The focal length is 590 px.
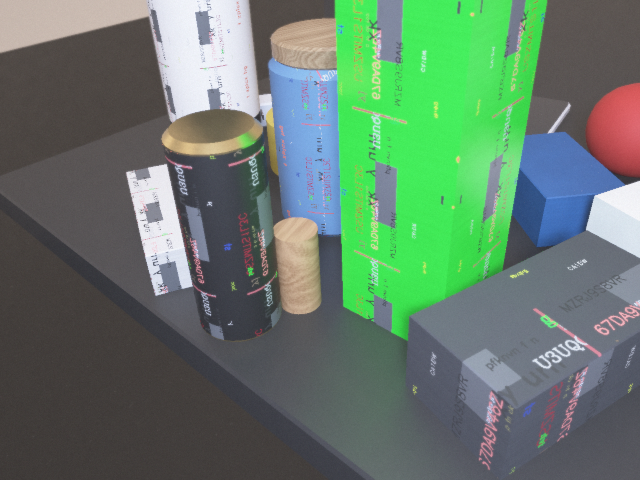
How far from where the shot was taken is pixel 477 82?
258 mm

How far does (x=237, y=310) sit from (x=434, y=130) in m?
0.154

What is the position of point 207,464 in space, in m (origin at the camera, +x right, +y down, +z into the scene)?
(-0.263, 0.525, 1.369)

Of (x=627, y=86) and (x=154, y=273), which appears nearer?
(x=154, y=273)

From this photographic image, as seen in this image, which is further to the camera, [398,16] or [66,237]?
[66,237]

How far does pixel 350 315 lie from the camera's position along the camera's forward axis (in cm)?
37.9

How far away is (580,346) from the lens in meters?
0.275

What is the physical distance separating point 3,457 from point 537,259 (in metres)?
1.485

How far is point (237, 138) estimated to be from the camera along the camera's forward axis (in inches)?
11.49

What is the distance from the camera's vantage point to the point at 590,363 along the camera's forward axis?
26.9 centimetres

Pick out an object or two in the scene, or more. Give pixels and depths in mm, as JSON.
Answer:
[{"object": "cylinder", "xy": [298, 264], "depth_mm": 359}, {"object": "can", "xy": [225, 220], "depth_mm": 308}]

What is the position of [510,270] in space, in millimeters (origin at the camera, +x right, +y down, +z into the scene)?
(106, 17, 325)

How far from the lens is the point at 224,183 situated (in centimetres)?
29.7

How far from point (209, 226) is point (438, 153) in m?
0.124

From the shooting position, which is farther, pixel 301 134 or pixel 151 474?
pixel 151 474

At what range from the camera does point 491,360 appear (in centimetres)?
27.0

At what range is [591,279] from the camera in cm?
31.6

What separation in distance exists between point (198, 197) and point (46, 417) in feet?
4.734
